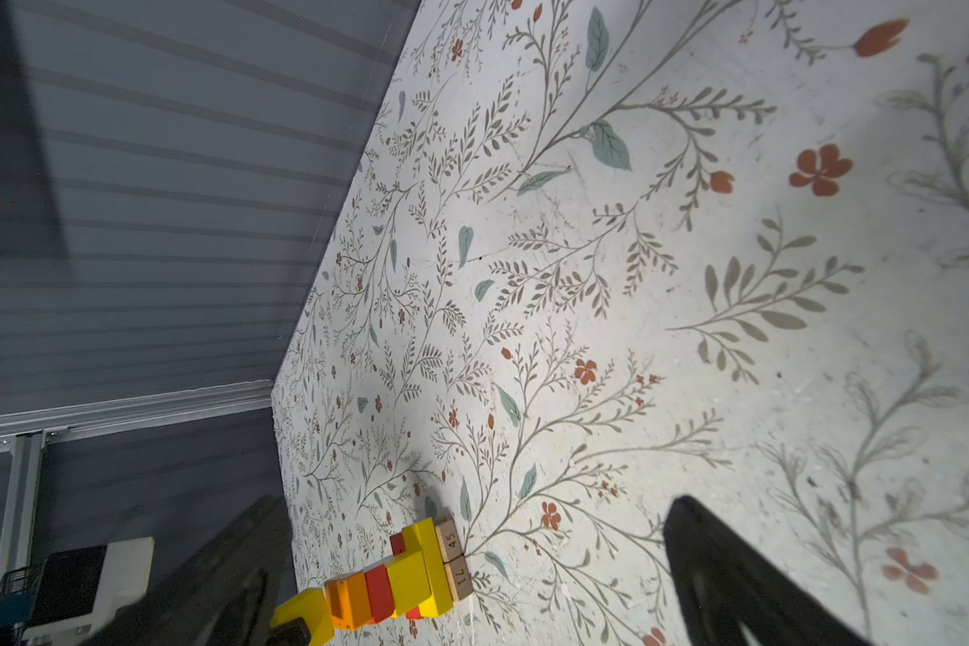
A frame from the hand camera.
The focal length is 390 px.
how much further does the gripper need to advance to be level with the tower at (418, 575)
I'd say 10.8 centimetres.
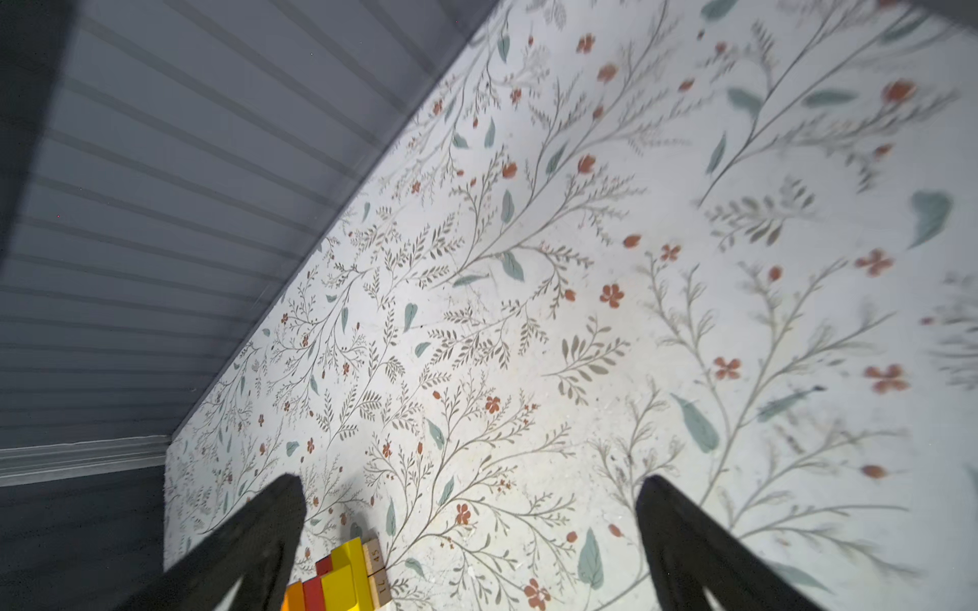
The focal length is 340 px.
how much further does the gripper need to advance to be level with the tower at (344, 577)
I'd say 10.7 centimetres.
